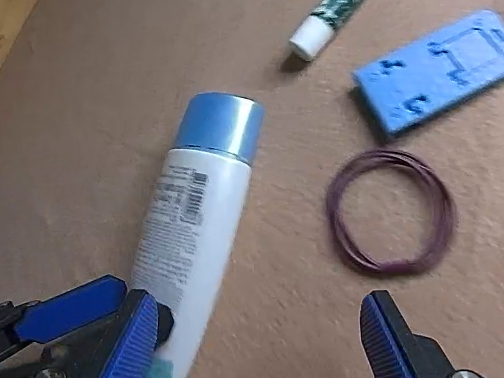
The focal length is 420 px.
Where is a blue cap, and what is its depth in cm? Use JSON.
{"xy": [219, 122], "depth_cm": 18.3}
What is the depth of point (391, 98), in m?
0.169
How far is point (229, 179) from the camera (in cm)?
17.8
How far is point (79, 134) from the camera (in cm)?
28.6
